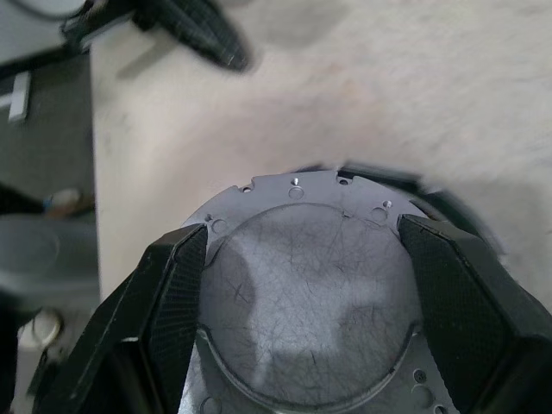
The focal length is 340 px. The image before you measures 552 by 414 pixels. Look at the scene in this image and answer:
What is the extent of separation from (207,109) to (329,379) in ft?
0.553

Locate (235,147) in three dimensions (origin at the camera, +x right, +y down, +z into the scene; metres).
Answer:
(-0.020, -0.033, 0.191)

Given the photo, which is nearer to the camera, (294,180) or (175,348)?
(175,348)

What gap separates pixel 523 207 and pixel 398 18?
135 millimetres

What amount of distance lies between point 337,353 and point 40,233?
0.374 metres

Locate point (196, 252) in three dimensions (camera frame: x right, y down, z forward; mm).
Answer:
(-21, 13, 94)

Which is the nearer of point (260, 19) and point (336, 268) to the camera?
point (336, 268)

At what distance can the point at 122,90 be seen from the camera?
0.753 feet

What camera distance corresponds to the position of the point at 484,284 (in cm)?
6.4

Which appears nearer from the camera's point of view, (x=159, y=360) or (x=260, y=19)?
(x=159, y=360)

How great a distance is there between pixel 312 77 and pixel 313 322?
155 millimetres

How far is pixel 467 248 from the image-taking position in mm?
73

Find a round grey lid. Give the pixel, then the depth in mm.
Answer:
(301,297), 94 mm

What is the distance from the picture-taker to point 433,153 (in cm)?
16.5

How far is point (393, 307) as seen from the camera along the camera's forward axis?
0.090 m

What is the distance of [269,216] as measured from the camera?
0.108 metres

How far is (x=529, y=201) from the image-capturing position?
14.7 centimetres

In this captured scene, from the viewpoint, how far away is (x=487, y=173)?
155 millimetres
